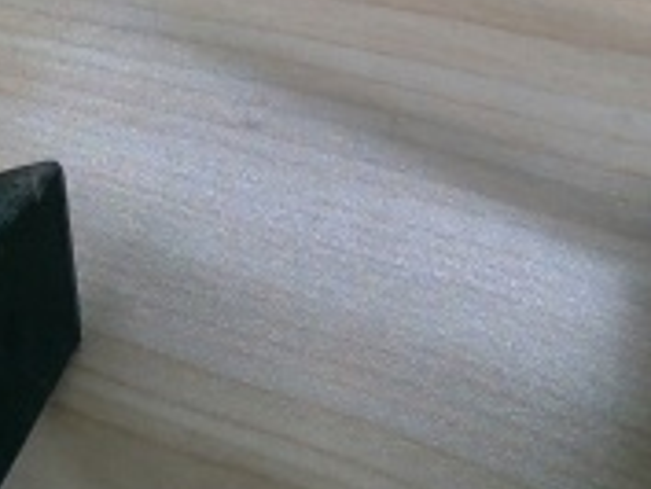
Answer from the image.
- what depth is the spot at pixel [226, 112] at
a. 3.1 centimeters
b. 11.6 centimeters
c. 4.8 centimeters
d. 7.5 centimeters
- b
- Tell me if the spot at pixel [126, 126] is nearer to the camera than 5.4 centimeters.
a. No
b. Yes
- a
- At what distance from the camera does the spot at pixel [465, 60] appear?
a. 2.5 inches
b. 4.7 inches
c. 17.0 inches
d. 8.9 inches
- b
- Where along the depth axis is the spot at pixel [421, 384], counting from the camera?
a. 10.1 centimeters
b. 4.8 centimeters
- a
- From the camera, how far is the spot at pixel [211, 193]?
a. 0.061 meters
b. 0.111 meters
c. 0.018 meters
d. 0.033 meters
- b
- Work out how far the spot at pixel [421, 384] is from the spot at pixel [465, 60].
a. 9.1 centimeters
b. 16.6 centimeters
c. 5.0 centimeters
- c
